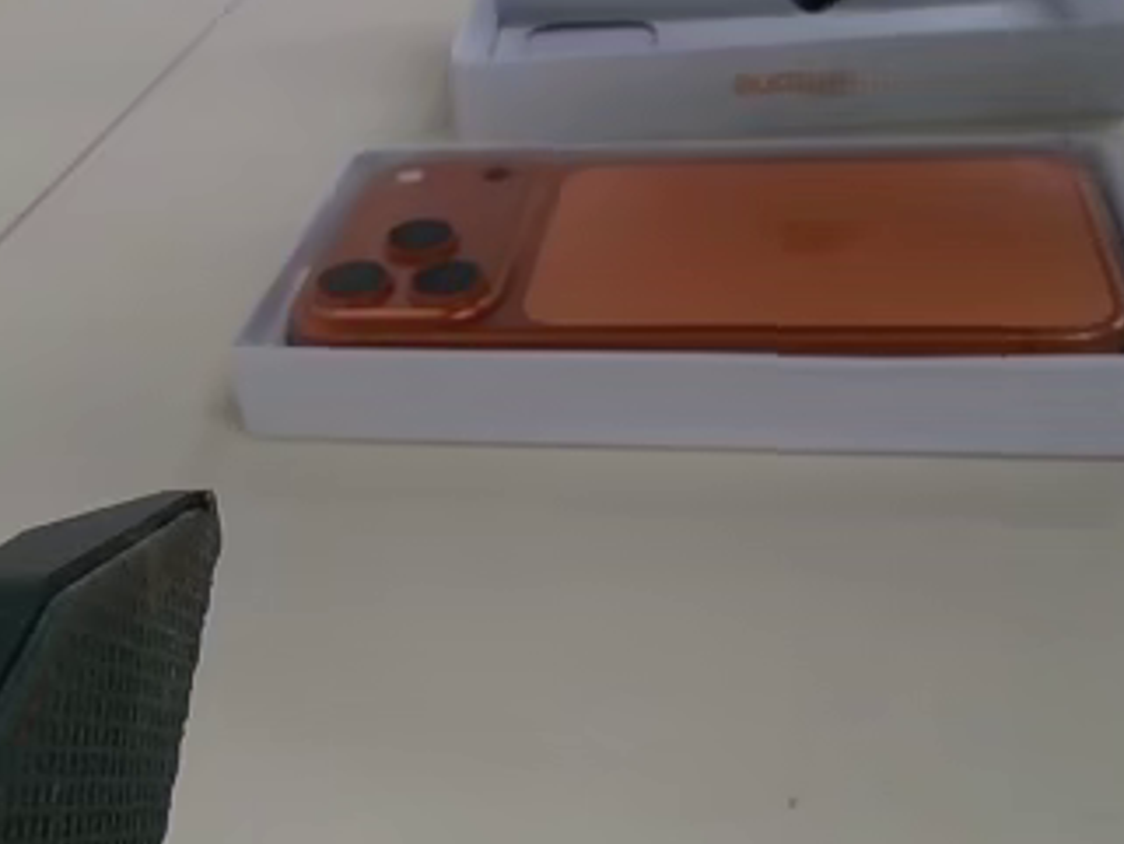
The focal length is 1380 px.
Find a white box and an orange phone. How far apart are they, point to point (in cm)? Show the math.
White box: at (688, 75), depth ≈ 36.5 cm
Orange phone: at (884, 253), depth ≈ 26.7 cm
Gap in the image plane ≈ 6.6 cm
Depth gap = 36.5 - 26.7 = 9.8 cm
Distance = √(gap in the image plane² + depth gap²) = √(6.6² + 9.8²) = 11.8 cm
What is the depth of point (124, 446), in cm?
27.3
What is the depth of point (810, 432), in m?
0.251
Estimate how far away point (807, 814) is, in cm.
18.5
